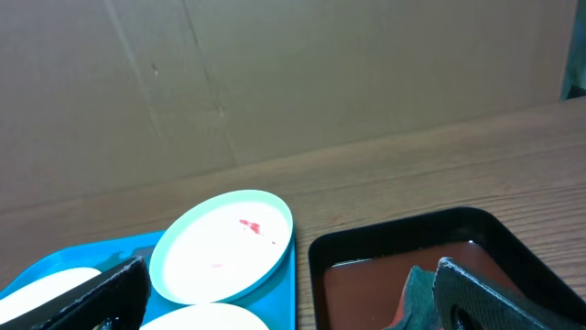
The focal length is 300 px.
> The gripper needs to line up with the round plate at column 218, row 252; what side-to-side move does that take, in inches?
Roughly 3.8 inches to the left.
> Lateral shift needed to align the end effector with the tray at column 269, row 302, in inches?
Roughly 0.9 inches to the left for the tray at column 269, row 302.
> Determine if the end effector, advanced 2.4 inches along its pointing direction, would still be short of the tray at column 269, row 302. Return a boolean.
true
> Along the line the hand is pointing, how far ahead of the fingertips does the round plate at column 218, row 252 lie, in inches?
Around 9.1 inches forward.
